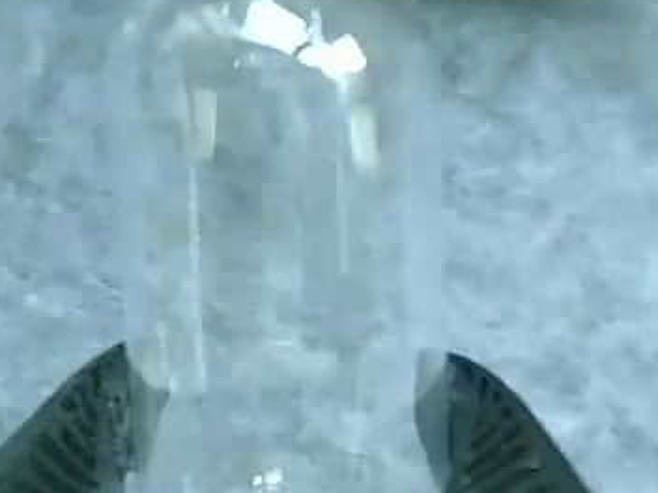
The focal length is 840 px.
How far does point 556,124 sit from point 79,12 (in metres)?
0.086

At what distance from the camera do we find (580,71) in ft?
0.471

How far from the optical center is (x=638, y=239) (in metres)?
0.148

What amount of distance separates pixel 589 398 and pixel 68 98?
109mm

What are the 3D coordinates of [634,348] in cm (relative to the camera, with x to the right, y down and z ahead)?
(5.4, 1.8, 15.2)

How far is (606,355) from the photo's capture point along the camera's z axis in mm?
153

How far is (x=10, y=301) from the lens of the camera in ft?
0.518

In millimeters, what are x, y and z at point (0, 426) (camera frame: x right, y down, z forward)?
(-63, 35, 163)

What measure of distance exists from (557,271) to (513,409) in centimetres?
4.7

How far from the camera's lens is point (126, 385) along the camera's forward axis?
0.116 m

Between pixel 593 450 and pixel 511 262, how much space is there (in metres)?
0.038

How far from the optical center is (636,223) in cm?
14.8

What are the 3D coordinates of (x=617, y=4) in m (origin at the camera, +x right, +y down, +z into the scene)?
(0.048, -0.041, 0.141)

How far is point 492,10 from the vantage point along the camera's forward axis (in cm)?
14.3

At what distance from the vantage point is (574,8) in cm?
14.2

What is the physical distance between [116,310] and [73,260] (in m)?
0.012

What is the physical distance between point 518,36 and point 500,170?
0.023 meters

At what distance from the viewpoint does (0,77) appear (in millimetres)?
150
